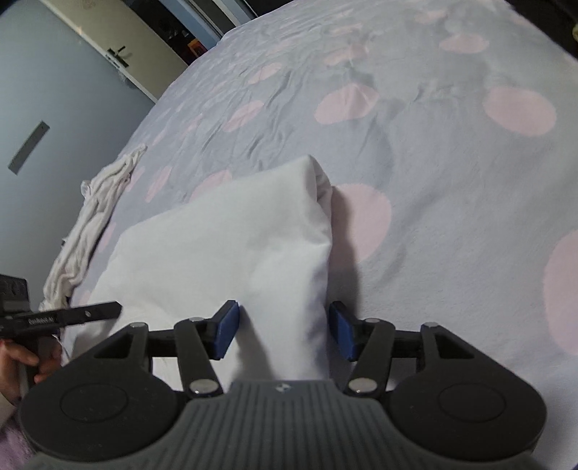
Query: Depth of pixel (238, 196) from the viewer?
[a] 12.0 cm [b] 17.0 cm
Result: [b] 17.0 cm
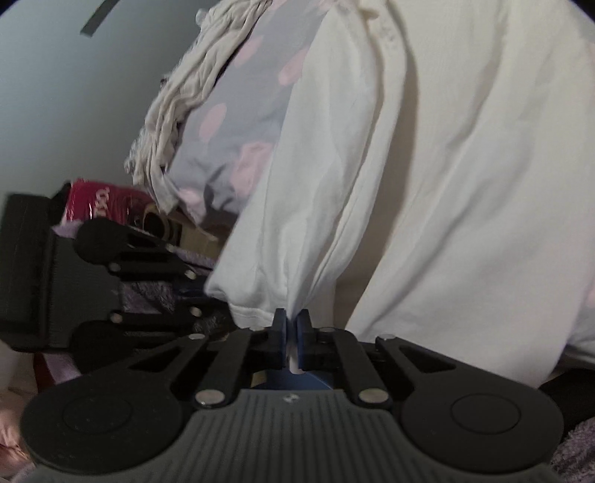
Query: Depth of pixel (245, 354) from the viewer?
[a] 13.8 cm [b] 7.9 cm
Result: [b] 7.9 cm
